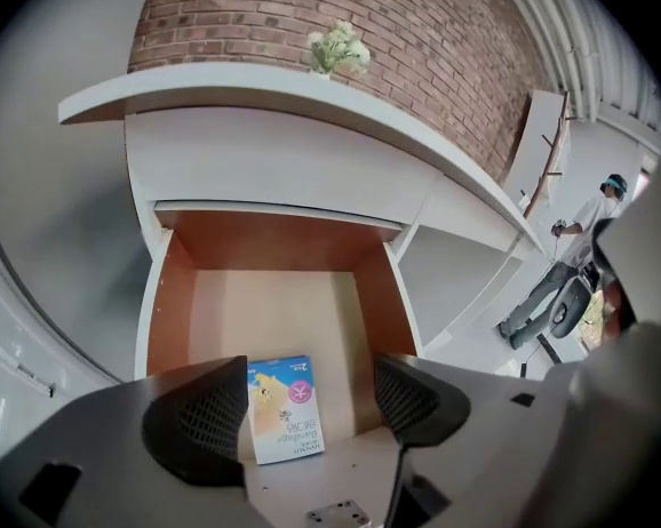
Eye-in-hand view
Input: Would the surface at 302,154 be more than 0.1m from the camera in this shot?
Output: Yes
Input: depth of the bandage box @ 285,415
I need it in meters.
Output: The camera sees the bandage box @ 285,415 at a depth of 0.170m.
Input: Which is nearer to us in this shot, the surface at 329,293 or the open drawer @ 167,312?
Output: Measured from the camera, the closer of the surface at 329,293 and the open drawer @ 167,312 is the open drawer @ 167,312.
Input: What's the straight distance from the open drawer @ 167,312 over to the bandage box @ 285,415 in meters?
Output: The Euclidean distance from the open drawer @ 167,312 to the bandage box @ 285,415 measures 0.187m.
